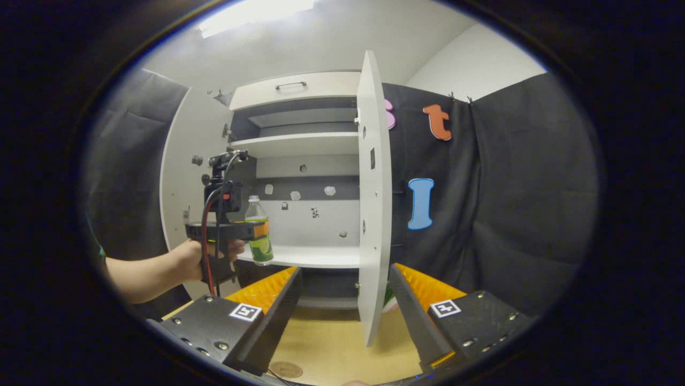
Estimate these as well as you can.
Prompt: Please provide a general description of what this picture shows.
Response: A fisheye view shows an open white cabinet with shelves, a person's hand using a gripper device to hold a bottle at the left, orange-tipped gripper jaws in the foreground, and dark curtains with colourful letters on the right.

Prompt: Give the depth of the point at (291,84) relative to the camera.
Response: 18.9 inches

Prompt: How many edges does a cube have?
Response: A cube has twelve edges.

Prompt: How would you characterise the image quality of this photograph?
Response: The image has strong fisheye distortion, with a dark border surrounding the rounded field of view.

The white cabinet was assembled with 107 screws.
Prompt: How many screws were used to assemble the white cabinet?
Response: The white cabinet was assembled with 107 screws.

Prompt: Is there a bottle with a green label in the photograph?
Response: Yes, there is.

